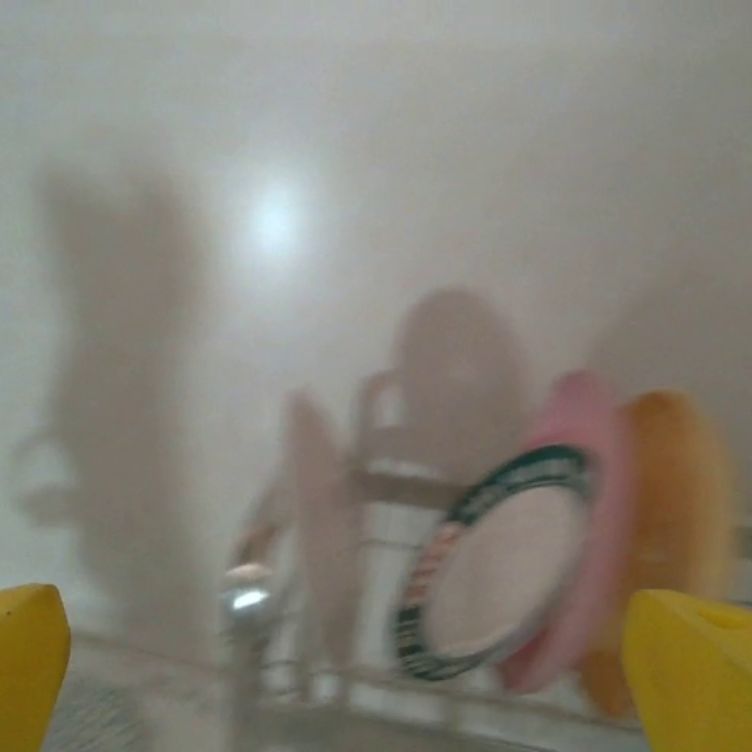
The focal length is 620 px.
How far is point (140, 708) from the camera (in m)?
0.706
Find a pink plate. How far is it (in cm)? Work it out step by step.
Location: (326, 505)
Opposite edges: (302, 394), (352, 640)
Size in the image = sqrt((352 - 302)^2 + (640 - 394)^2) = 251 px
Real size: about 15.4 cm
Depth = focal length * real size / size in the image = 620 * 15.4 / 251 = 38.0 cm
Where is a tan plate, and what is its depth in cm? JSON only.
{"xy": [683, 552], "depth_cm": 29.2}
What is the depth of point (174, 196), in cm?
55.0
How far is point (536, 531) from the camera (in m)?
0.387
